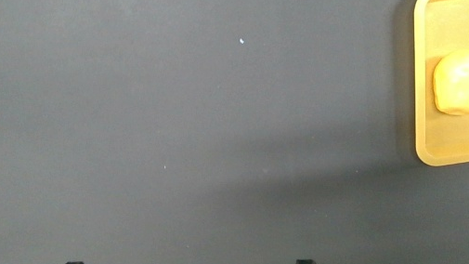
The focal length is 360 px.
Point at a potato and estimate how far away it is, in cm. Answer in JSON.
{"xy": [459, 81], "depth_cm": 50.1}
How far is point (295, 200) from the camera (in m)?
0.595
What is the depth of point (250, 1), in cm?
51.5
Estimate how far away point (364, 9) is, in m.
0.518
